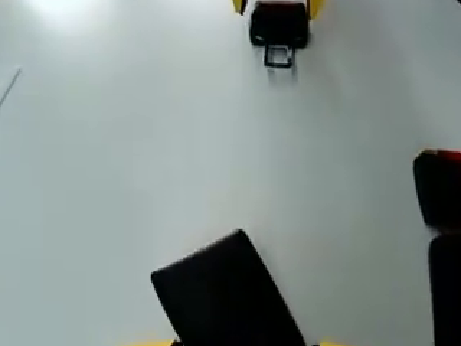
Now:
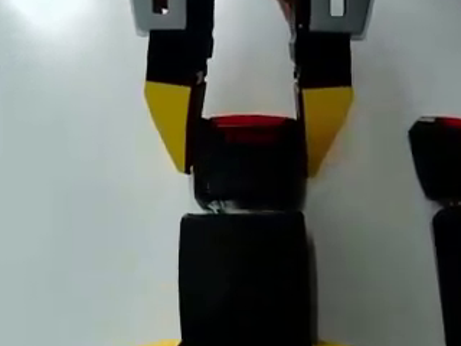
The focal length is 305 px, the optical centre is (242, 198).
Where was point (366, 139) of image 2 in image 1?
[374, 164]
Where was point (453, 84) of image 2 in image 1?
[460, 112]
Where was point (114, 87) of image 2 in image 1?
[138, 97]
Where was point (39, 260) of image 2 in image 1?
[62, 260]
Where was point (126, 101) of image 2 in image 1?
[149, 112]
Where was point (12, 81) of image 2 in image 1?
[33, 80]
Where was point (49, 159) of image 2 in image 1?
[73, 163]
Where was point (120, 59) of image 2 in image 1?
[143, 69]
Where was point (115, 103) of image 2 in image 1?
[139, 113]
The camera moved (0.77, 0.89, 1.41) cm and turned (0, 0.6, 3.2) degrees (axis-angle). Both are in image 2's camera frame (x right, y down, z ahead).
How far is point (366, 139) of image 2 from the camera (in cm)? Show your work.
Same point in image 1: (374, 164)
Lens distortion: too large to triangulate
Estimated depth ≈ 16.8 cm
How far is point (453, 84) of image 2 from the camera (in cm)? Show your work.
Same point in image 1: (460, 112)
Lens distortion: too large to triangulate
Estimated depth ≈ 18.7 cm
